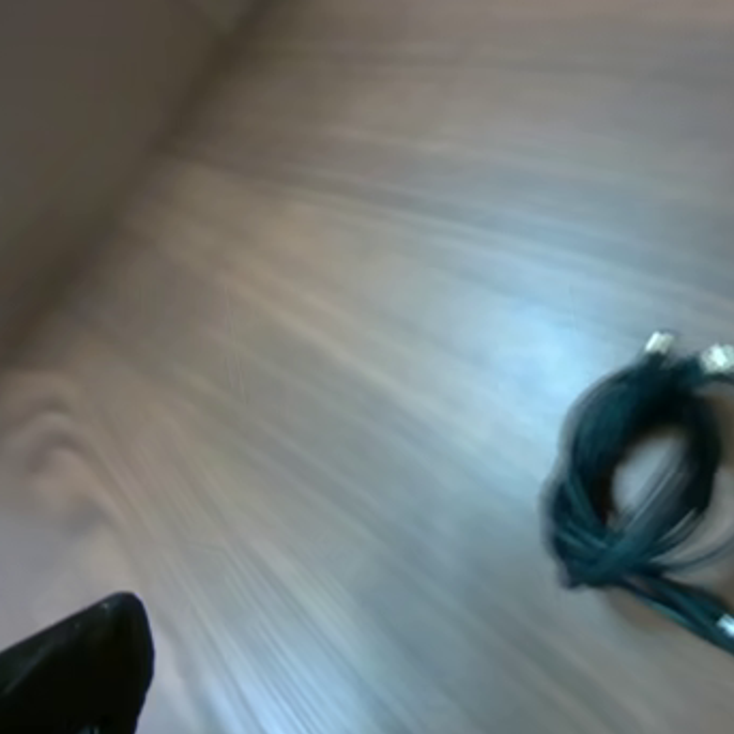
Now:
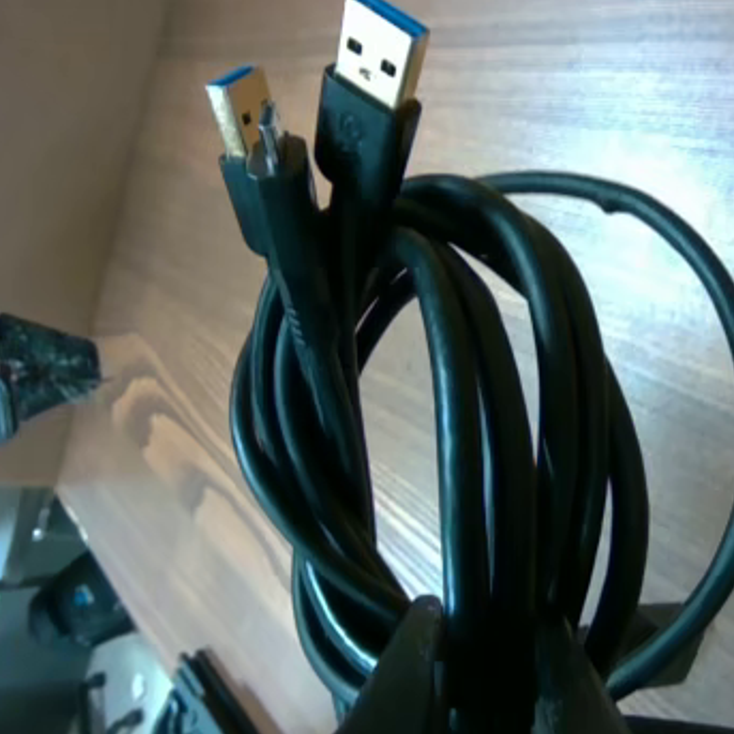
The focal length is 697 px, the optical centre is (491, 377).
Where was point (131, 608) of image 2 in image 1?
out of view
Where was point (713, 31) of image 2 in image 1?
[590, 256]
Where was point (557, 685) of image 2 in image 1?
on the gripper
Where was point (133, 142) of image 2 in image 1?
[113, 211]
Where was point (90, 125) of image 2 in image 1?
[80, 188]
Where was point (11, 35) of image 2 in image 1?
[41, 102]
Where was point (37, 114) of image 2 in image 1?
[37, 167]
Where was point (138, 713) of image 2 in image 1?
out of view
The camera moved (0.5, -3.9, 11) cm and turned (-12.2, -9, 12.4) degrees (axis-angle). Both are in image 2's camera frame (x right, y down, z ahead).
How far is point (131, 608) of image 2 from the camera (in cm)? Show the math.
Same point in image 1: out of view, so can't triangulate
Depth ≈ 66.1 cm
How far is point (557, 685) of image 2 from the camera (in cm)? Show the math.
Same point in image 1: it moves with the camera, so can't triangulate
Depth ≈ 6.8 cm
